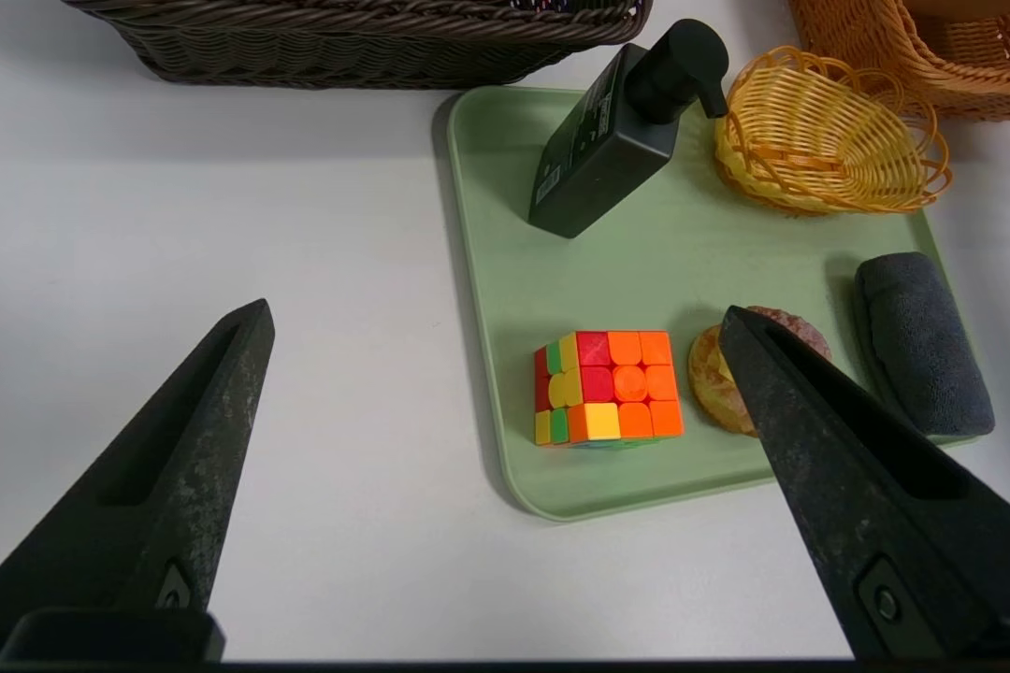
Camera distance of the puzzle cube in cm? Answer: Approx. 29.9 cm
The dark bottle — depth in cm? Answer: Approx. 29.4 cm
Find the depth of the brown bun. Report lengths in cm. Answer: Approx. 35.4 cm
Sanity check: how long is the dark bottle really in cm? Answer: Approx. 13.6 cm
